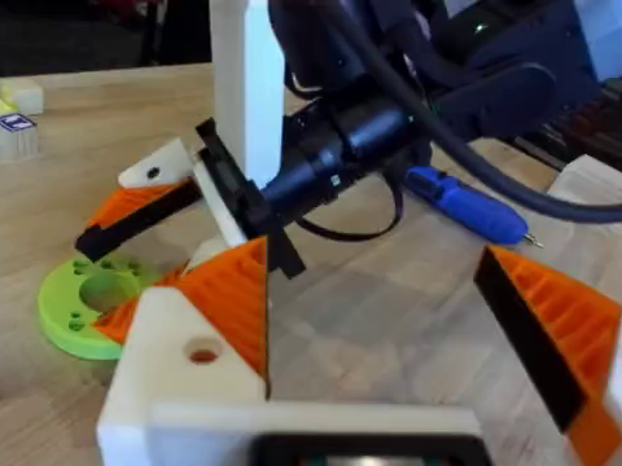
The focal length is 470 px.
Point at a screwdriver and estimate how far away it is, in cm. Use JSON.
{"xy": [460, 201], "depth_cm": 58.6}
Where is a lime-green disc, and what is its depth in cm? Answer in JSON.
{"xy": [86, 289], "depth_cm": 34.6}
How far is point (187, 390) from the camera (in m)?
0.099
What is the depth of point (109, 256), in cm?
36.9
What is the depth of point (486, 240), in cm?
59.2
